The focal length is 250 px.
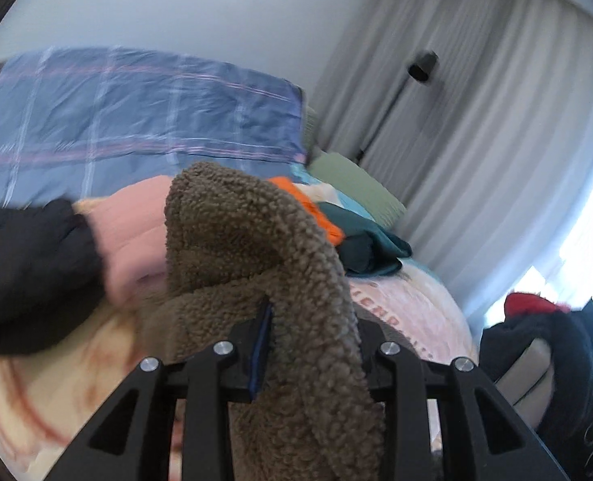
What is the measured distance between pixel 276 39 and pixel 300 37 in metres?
0.165

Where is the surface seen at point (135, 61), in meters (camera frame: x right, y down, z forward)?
(-0.605, -0.664, 0.598)

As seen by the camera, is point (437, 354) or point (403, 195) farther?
point (403, 195)

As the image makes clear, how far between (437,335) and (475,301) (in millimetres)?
720

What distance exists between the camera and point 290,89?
1.121 m

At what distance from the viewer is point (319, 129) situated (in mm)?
1492

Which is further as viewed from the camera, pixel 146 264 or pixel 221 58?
pixel 221 58

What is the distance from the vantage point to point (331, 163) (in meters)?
1.257

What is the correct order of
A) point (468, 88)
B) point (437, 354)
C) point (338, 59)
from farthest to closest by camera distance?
point (338, 59)
point (468, 88)
point (437, 354)

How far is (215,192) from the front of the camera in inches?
4.30

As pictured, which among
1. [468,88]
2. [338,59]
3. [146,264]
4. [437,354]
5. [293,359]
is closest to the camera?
[293,359]

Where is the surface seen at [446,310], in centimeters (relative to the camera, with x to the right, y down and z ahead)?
(43.5, 20.3, 60.9)

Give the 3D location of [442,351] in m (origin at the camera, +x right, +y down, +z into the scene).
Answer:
(0.335, 0.257, 0.464)

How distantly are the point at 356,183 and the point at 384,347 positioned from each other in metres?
1.147

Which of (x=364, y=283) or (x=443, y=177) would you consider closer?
(x=364, y=283)

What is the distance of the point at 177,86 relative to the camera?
752 millimetres

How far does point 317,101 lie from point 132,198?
4.749 ft

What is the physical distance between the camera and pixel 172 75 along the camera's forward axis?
723 mm

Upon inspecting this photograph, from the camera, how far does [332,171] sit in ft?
4.018

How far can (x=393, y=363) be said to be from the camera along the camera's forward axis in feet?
0.216

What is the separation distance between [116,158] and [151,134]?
159 mm

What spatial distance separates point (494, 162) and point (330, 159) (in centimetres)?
86.1

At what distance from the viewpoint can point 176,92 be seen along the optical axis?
759 mm
